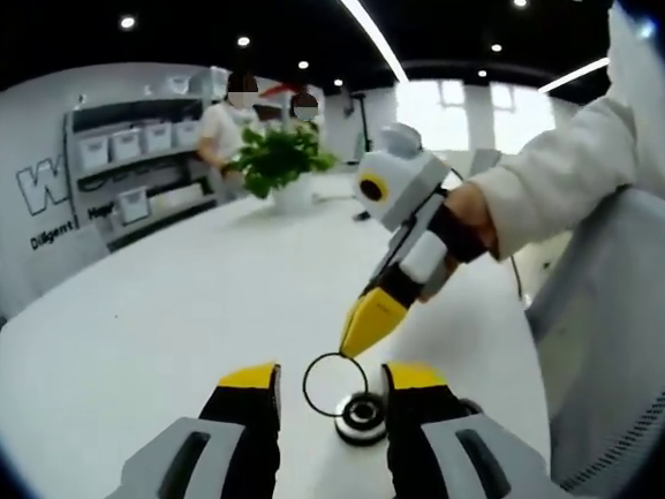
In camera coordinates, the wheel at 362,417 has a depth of 143 millimeters.
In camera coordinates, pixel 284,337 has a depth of 260 millimeters.
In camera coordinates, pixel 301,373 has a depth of 209 millimeters.
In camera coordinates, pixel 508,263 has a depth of 345 millimeters.
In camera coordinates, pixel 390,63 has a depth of 3202 millimeters.
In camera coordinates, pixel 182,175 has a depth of 2336 millimeters.
